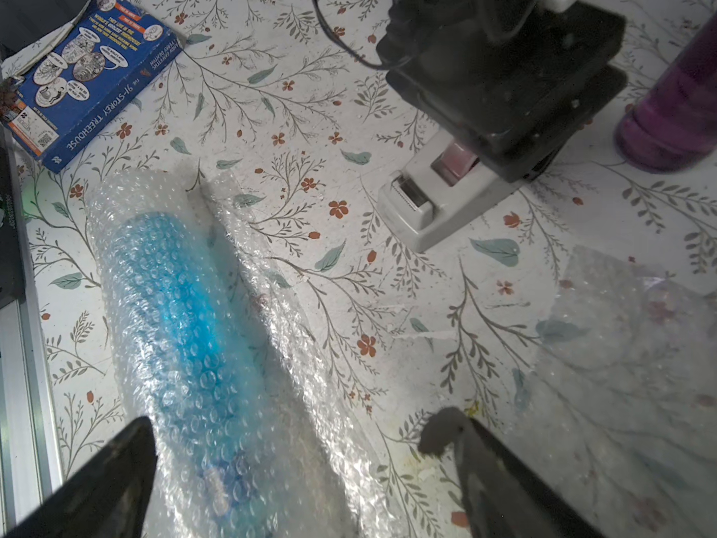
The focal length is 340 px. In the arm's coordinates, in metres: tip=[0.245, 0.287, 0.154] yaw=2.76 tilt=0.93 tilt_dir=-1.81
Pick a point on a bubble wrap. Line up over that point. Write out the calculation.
Bubble wrap: pixel (227, 321)
Where the gripper would land: (349, 429)
Error right in the picture ≈ -0.079 m
Error up in the picture ≈ 0.060 m
Picture right, in the arm's axes = (cos(yaw), sin(yaw)) = (cos(2.76), sin(2.76)) = (-0.928, 0.372)
Picture up, in the arm's axes = (-sin(yaw), cos(yaw)) = (-0.372, -0.928)
Move = error right × picture right + error up × picture up = -0.079 × (-0.928, 0.372) + 0.060 × (-0.372, -0.928) = (0.051, -0.085) m
Target = tip + move = (0.245, 0.287) + (0.051, -0.085) = (0.296, 0.202) m
Length of the move = √(0.051² + (-0.085)²) = 0.099 m
Already lined up (within 0.02 m)? 0.099 ≥ 0.02, so no
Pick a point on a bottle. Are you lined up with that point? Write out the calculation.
Bottle: pixel (707, 107)
Where the gripper would land: (349, 429)
Error right in the picture ≈ 0.209 m
Error up in the picture ≈ 0.153 m
Picture right, in the arm's axes = (cos(yaw), sin(yaw)) = (cos(2.76), sin(2.76)) = (-0.928, 0.372)
Picture up, in the arm's axes = (-sin(yaw), cos(yaw)) = (-0.372, -0.928)
Move = error right × picture right + error up × picture up = 0.209 × (-0.928, 0.372) + 0.153 × (-0.372, -0.928) = (-0.251, -0.064) m
Target = tip + move = (0.245, 0.287) + (-0.251, -0.064) = (-0.006, 0.223) m
Length of the move = √((-0.251)² + (-0.064)²) = 0.259 m
Lined up (within 0.02 m)? 0.259 ≥ 0.02, so no
